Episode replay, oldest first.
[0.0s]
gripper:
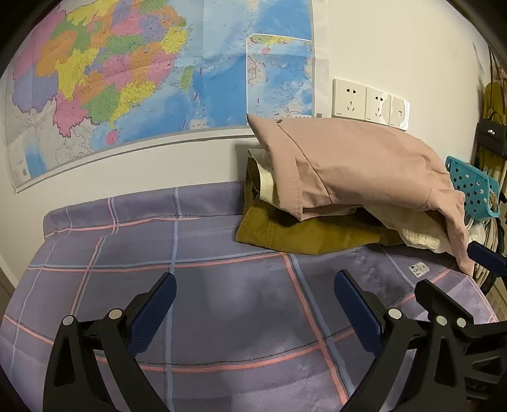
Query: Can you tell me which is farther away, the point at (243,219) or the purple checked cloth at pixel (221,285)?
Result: point at (243,219)
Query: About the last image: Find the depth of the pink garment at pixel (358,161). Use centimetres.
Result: 22.9
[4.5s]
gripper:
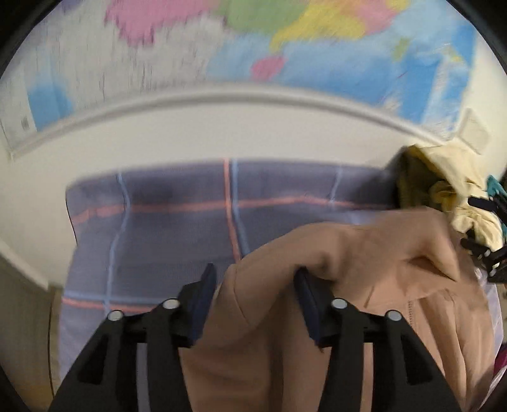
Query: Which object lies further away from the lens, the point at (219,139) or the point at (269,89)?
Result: point at (219,139)
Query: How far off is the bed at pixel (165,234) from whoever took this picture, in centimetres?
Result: 23.7
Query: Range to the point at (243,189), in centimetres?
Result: 26.5
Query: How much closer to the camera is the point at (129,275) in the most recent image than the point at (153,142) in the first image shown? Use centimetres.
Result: 12.3
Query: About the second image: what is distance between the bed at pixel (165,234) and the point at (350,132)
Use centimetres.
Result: 28.8
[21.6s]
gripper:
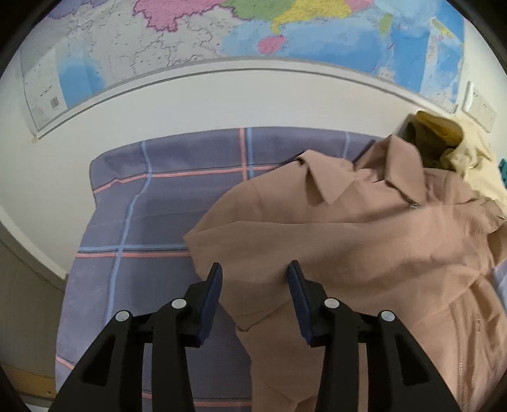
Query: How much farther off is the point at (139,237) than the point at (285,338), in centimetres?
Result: 8.4
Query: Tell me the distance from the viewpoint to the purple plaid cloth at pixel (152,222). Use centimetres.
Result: 20.9
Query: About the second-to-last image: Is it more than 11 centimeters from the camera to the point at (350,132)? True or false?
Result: true
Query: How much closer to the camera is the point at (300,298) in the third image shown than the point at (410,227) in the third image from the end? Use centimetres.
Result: 12.0
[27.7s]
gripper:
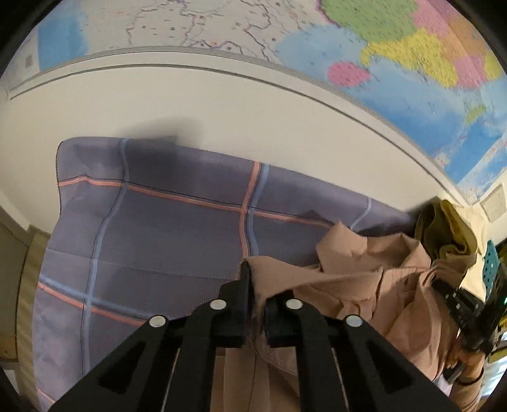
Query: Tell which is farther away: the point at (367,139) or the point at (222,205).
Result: point at (222,205)
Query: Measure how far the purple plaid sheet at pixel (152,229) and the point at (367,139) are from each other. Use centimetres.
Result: 25.2
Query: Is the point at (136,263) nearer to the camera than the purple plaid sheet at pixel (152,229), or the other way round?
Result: point at (136,263)
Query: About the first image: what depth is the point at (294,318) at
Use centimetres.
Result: 19.0
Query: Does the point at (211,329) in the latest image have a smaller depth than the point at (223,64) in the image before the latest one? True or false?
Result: true
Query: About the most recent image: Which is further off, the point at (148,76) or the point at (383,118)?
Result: point at (383,118)
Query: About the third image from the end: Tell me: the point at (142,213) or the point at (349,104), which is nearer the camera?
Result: point at (349,104)
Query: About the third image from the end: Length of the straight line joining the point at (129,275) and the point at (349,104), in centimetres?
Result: 34.1
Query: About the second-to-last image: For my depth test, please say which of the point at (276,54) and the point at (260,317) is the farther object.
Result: point at (276,54)
